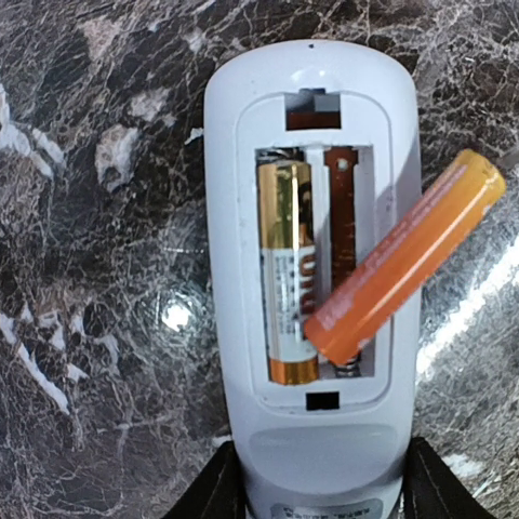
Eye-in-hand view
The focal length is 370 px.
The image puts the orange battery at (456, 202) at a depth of 5.8 centimeters.
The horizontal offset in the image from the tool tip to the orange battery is 2.1 centimeters right.
